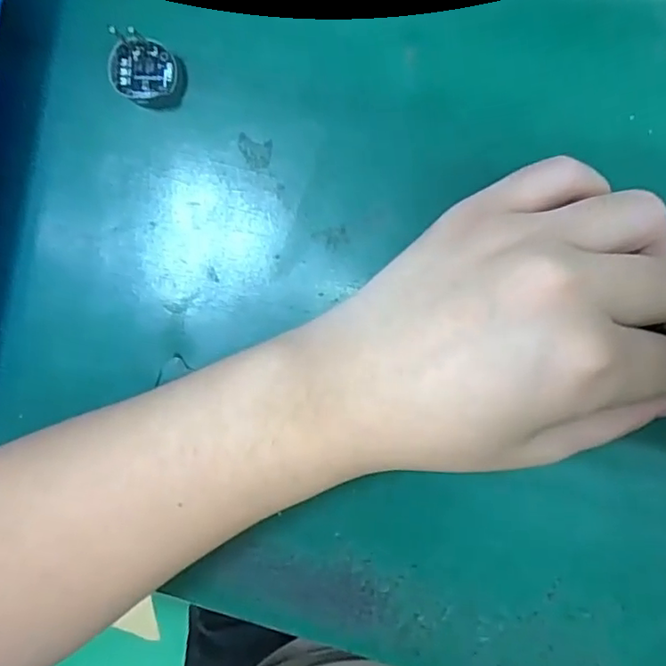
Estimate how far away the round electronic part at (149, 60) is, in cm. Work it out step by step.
Endpoints: (132, 27), (132, 101)
Physical size: about 3.2 cm
Apparent size = 101 - 27 = 74 px
Focal length: about 600 px
Depth = focal length * physical size / apparent size = 600 * 3.2 / 74 = 25.9 cm
